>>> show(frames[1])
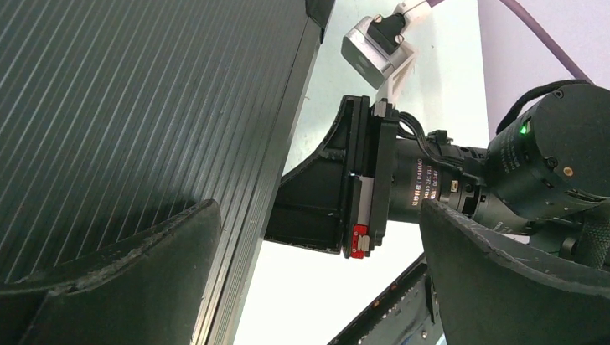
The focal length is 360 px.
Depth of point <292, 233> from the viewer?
roughly 23.0 cm
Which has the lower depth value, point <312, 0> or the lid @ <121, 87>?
the lid @ <121, 87>
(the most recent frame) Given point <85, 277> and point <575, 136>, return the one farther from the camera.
point <575, 136>
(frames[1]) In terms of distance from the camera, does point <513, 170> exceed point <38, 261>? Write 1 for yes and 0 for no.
1
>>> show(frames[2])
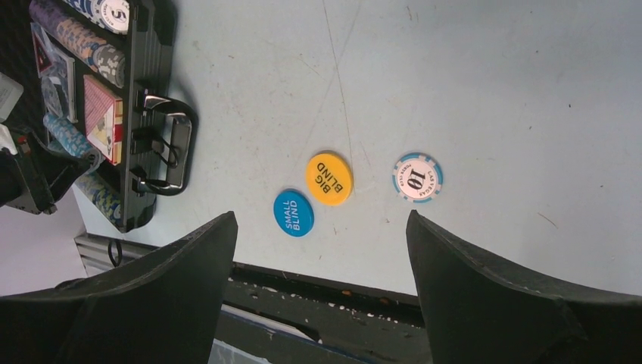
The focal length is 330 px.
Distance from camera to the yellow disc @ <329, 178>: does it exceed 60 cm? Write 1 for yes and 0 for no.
0
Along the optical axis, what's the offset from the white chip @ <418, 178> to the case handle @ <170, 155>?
roughly 14.3 cm
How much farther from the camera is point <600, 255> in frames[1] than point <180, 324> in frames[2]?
10.8 cm
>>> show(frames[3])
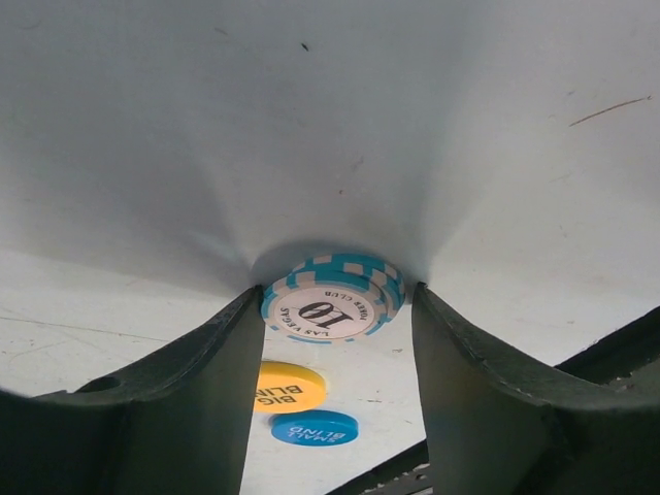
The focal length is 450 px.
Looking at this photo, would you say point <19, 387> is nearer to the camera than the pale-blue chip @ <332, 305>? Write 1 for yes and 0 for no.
0
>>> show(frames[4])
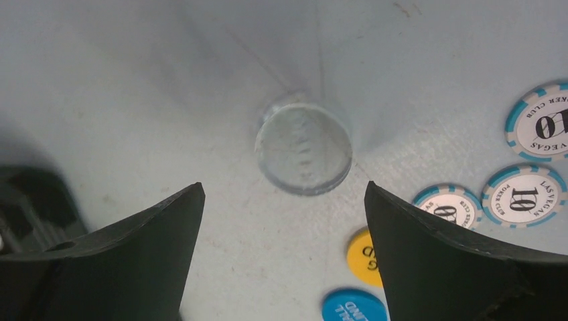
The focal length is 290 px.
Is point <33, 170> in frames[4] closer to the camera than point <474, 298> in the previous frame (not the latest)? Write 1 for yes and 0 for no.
0
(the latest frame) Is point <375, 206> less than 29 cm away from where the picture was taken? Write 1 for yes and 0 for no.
1
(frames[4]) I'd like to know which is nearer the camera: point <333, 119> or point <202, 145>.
point <333, 119>
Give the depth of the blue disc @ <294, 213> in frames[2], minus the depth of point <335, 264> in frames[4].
13.0 cm
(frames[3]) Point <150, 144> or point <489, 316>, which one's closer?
point <150, 144>
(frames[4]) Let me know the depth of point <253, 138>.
roughly 18.0 cm
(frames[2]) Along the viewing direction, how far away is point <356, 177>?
roughly 29.4 cm
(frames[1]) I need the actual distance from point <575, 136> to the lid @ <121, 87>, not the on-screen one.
roughly 19.0 cm
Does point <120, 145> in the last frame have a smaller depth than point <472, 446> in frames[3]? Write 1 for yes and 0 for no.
0
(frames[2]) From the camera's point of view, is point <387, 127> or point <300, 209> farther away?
point <300, 209>
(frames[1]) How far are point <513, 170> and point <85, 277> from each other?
roughly 19.2 cm
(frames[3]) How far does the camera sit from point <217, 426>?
roughly 9.1 cm
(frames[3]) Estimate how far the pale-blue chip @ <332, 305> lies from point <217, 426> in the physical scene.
roughly 5.4 cm
